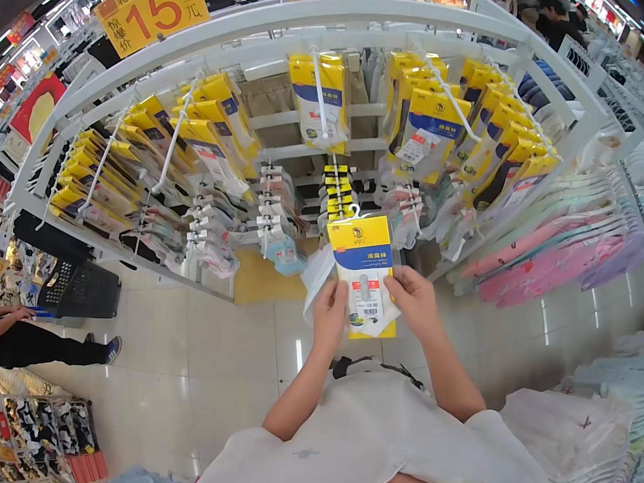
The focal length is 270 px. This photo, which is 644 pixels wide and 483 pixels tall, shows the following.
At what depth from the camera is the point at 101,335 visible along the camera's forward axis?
5.299ft

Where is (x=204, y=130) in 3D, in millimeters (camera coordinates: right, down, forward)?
(-176, -170, 351)

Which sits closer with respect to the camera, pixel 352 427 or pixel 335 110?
pixel 352 427

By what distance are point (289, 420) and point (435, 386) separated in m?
0.259

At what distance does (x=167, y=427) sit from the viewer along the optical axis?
1.303 metres

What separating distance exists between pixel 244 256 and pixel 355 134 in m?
1.152

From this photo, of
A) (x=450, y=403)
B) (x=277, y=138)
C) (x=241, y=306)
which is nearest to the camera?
(x=450, y=403)

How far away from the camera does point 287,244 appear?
2.179 ft

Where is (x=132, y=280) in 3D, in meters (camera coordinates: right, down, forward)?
(-1.517, 0.297, 1.733)

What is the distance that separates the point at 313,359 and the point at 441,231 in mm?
549

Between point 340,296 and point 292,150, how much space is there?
38.5cm

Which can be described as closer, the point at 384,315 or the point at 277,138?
the point at 384,315

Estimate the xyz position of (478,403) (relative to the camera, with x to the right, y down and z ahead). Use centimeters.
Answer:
(27.5, 27.5, 33.7)

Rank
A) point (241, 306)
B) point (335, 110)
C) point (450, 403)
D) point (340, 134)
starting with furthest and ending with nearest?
point (241, 306) > point (340, 134) > point (335, 110) > point (450, 403)

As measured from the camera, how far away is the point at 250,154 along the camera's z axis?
1.817 ft

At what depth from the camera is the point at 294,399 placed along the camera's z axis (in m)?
0.382

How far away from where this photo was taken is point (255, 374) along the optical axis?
1.474m

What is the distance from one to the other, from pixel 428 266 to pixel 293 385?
1.541m

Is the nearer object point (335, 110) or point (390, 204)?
point (335, 110)

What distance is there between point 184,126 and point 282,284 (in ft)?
4.166

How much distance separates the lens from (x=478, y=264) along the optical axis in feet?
2.985

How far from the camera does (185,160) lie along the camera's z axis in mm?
553

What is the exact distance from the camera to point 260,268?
5.186ft
